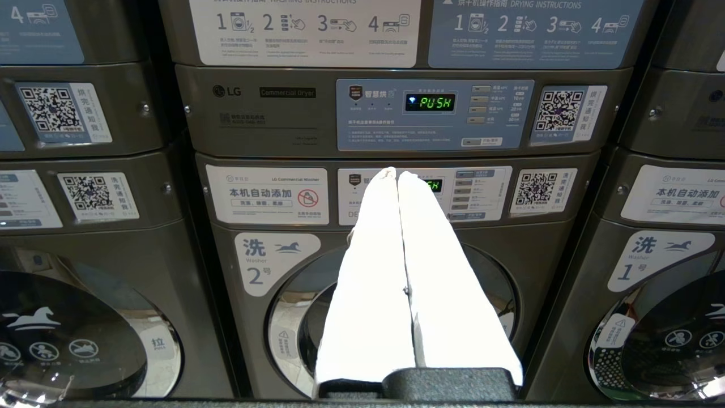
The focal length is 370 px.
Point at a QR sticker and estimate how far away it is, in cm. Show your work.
Location: (99, 196)
Opposite edges: (67, 197), (132, 196)
Span in pixels = √((132 - 67)² + (197 - 196)²) = 65 px
True span ≈ 9.9 cm
Depth = focal length · true span / span in pixels = 370 · 9.9 / 65 = 56.4 cm
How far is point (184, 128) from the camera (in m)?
0.615
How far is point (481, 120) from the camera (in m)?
0.547
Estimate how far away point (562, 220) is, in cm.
67.1
